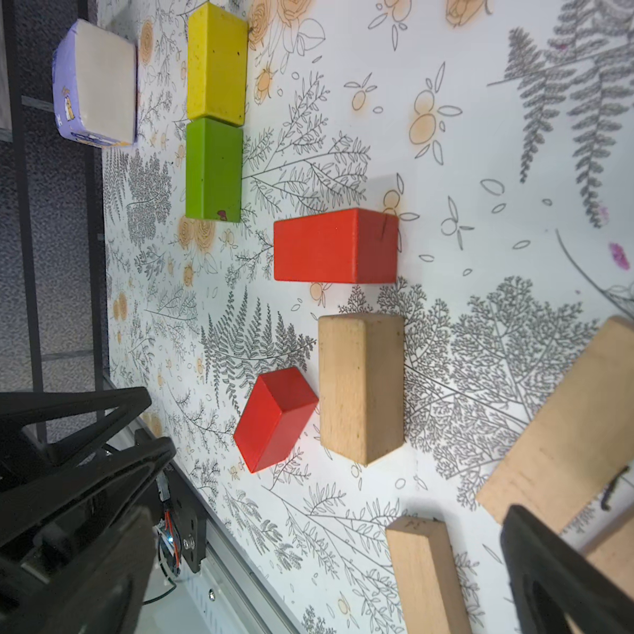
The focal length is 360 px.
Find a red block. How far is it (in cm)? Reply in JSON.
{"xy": [337, 247], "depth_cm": 15.5}
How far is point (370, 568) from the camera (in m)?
0.195
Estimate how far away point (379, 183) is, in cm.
17.2
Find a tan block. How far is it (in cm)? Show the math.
Pixel: (358, 338)
Edge pixels: (361, 313), (361, 463)
Span in pixels = 463 - 313 = 150 px
Actual span ~ 6.0 cm
Distance = focal length * actual span / span in pixels = 360 * 6.0 / 150 = 14.4 cm
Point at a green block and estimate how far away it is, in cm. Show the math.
Pixel: (213, 138)
Edge pixels: (186, 168), (240, 169)
Span in pixels = sqrt((240 - 186)**2 + (169 - 168)**2) = 54 px
Actual span ~ 3.8 cm
Distance = focal length * actual span / span in pixels = 360 * 3.8 / 54 = 25.3 cm
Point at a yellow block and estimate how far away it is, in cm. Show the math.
Pixel: (216, 81)
Edge pixels: (188, 63), (246, 65)
Span in pixels = sqrt((246 - 188)**2 + (65 - 63)**2) = 58 px
Actual span ~ 3.7 cm
Distance = focal length * actual span / span in pixels = 360 * 3.7 / 58 = 23.0 cm
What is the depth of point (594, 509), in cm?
11.9
